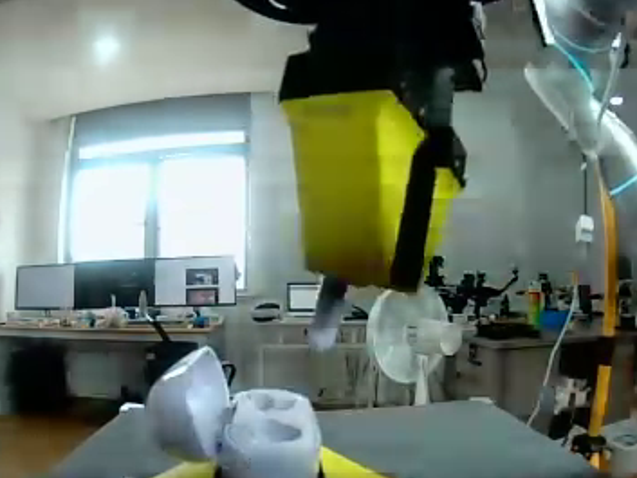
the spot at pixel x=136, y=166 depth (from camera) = 2.94 metres.
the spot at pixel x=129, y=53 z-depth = 2.19 metres.
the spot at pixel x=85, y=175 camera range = 2.88 metres.
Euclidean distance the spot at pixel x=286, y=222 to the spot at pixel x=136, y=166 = 1.38 metres.
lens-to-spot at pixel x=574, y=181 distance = 2.93 metres.
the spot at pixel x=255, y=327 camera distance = 2.51 metres.
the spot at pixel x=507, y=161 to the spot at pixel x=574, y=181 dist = 0.74 metres.
